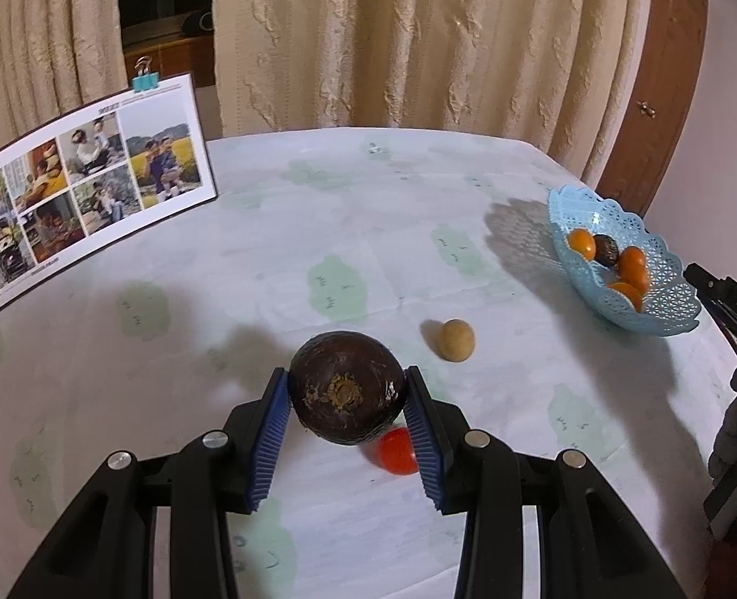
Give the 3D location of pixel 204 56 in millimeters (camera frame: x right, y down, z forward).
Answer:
(-314, -478, 464)

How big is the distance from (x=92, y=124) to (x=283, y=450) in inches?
12.57

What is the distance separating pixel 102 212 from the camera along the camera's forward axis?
0.772ft

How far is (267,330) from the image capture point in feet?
0.71

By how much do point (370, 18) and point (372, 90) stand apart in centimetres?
16.6

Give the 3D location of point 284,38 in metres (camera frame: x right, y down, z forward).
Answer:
(-0.143, -0.473, 0.454)

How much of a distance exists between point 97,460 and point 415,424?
0.613ft

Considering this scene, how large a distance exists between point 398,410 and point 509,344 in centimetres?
15.4

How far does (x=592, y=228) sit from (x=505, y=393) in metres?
0.27

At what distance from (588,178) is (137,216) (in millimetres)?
1235

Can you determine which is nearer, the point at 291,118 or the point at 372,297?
the point at 372,297

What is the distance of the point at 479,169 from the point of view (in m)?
0.44

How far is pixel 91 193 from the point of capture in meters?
0.22

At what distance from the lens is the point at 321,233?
294mm

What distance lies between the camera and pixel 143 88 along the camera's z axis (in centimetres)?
21.4

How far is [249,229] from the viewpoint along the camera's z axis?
0.29 meters

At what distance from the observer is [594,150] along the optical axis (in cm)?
84.3

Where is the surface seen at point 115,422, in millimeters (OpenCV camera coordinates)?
(-155, 78, 152)

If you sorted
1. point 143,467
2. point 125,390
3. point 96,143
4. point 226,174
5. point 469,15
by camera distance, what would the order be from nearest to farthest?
1. point 143,467
2. point 125,390
3. point 96,143
4. point 226,174
5. point 469,15

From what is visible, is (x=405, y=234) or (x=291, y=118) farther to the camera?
(x=291, y=118)

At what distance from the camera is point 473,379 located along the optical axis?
21.1 cm

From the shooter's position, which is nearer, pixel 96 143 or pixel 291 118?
pixel 96 143

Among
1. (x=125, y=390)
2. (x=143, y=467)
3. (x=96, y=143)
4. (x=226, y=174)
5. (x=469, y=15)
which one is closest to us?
(x=143, y=467)
